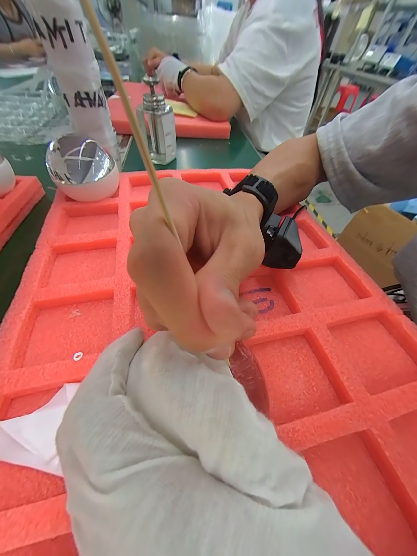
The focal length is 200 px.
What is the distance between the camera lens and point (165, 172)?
31.3 centimetres

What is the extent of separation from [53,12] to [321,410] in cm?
45.8

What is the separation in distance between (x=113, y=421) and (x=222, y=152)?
0.612 metres

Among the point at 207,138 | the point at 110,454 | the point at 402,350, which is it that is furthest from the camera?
the point at 207,138

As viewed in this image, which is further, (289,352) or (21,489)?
(289,352)

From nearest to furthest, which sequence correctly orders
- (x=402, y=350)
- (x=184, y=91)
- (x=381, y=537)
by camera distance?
(x=381, y=537) < (x=402, y=350) < (x=184, y=91)

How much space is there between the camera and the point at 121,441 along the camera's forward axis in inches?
2.45

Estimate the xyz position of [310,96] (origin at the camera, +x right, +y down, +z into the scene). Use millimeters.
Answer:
(320, -573, 622)

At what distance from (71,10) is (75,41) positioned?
0.073 feet

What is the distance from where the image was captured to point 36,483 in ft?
0.361

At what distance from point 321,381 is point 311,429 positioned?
0.041m

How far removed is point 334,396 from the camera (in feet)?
0.481

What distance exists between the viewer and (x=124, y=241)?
21.4 cm

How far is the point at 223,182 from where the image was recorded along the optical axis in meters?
0.340

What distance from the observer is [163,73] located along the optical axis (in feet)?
1.994

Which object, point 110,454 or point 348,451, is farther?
point 348,451

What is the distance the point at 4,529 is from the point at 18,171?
64.4 cm

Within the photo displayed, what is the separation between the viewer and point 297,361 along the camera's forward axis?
0.162 meters

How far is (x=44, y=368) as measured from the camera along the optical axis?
0.441 feet

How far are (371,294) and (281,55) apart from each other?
639 millimetres

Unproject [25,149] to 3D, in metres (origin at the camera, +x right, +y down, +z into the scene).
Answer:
(-0.396, -0.279, 0.427)

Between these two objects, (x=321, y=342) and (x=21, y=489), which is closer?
(x=21, y=489)

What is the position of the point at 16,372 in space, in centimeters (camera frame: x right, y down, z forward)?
(-12.9, 6.3, 13.3)
